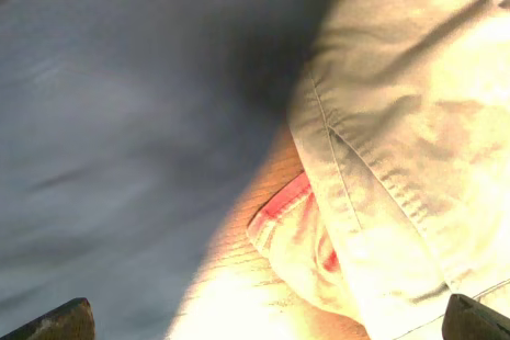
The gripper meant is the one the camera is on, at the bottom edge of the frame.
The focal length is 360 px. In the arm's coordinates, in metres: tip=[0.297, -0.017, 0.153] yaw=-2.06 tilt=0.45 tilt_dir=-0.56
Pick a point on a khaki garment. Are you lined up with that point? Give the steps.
Khaki garment: at (452, 122)
Where the gripper would land: (258, 250)
Error right in the picture ≈ 0.123 m
Error up in the picture ≈ 0.085 m
Picture right, in the arm's axes = (cos(yaw), sin(yaw)) = (cos(-2.06), sin(-2.06)) = (-0.470, -0.883)
Picture up, in the arm's axes = (-sin(yaw), cos(yaw)) = (0.883, -0.470)
Move = error right × picture right + error up × picture up = 0.123 × (-0.470, -0.883) + 0.085 × (0.883, -0.470) = (0.017, -0.149) m
New position = tip + move = (0.297, -0.017) + (0.017, -0.149) = (0.314, -0.166) m
Length of the move = √(0.017² + (-0.149)²) = 0.150 m
Lined up (within 0.02 m)? 0.150 ≥ 0.02, so no
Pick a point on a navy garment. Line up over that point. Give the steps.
Navy garment: at (101, 103)
Where the gripper would land: (258, 250)
Error right in the picture ≈ -0.113 m
Error up in the picture ≈ 0.104 m
Picture right, in the arm's axes = (cos(yaw), sin(yaw)) = (cos(-2.06), sin(-2.06)) = (-0.470, -0.883)
Picture up, in the arm's axes = (-sin(yaw), cos(yaw)) = (0.883, -0.470)
Move = error right × picture right + error up × picture up = -0.113 × (-0.470, -0.883) + 0.104 × (0.883, -0.470) = (0.145, 0.051) m
New position = tip + move = (0.297, -0.017) + (0.145, 0.051) = (0.442, 0.034) m
Length of the move = √(0.145² + 0.051²) = 0.154 m
Lined up already (within 0.02 m)? 0.154 ≥ 0.02, so no
